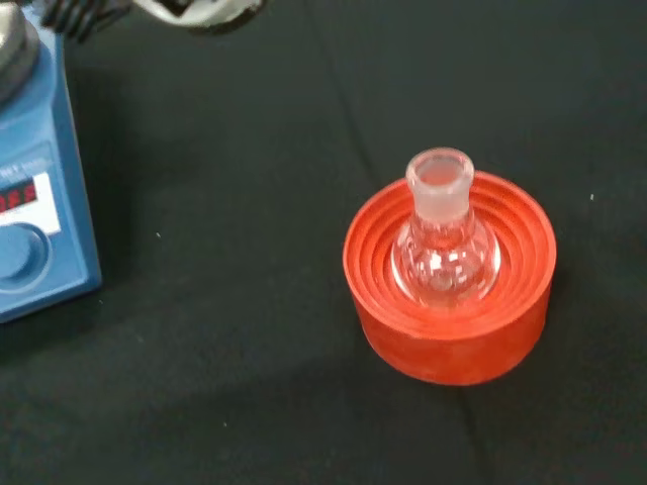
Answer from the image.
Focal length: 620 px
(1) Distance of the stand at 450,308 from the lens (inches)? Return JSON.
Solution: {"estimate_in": 10.9}
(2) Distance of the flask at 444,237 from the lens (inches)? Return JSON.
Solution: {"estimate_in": 10.5}
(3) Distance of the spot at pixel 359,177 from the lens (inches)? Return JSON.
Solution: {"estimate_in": 15.1}
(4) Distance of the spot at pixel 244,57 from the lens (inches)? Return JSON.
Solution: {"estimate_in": 19.0}
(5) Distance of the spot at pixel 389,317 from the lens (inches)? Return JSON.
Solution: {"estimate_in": 10.7}
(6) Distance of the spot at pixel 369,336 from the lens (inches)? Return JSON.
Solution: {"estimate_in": 11.9}
